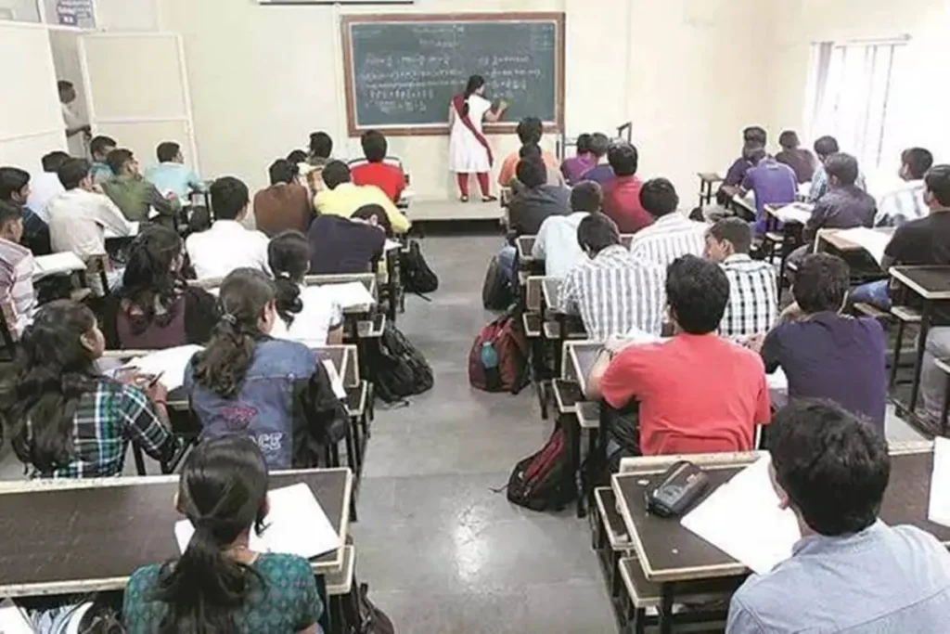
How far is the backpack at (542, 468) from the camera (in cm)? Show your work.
Endpoints: (558, 422), (558, 511)
True span ≈ 35.4 cm
Span in the image = 511 − 422 = 89 px
Focal length ≈ 810 px
Depth = focal length × true span / span in the image = 810 × 35.4 / 89 = 322.2 cm
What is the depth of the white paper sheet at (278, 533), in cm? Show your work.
Endpoints: (180, 552), (320, 506)
True span ≈ 33.5 cm
Span in the image = √((320 − 180)² + (552 − 506)²) = 147 px
Depth = focal length × true span / span in the image = 810 × 33.5 / 147 = 184.6 cm
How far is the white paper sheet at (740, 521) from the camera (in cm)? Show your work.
Endpoints: (680, 525), (770, 458)
True span ≈ 24.8 cm
Span in the image = √((770 − 680)² + (525 − 458)²) = 112 px
Depth = focal length × true span / span in the image = 810 × 24.8 / 112 = 179.4 cm
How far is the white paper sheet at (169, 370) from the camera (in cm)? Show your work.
Endpoints: (133, 357), (181, 385)
True span ≈ 19.6 cm
Span in the image = √((181 − 133)² + (385 − 357)²) = 56 px
Depth = focal length × true span / span in the image = 810 × 19.6 / 56 = 283.5 cm
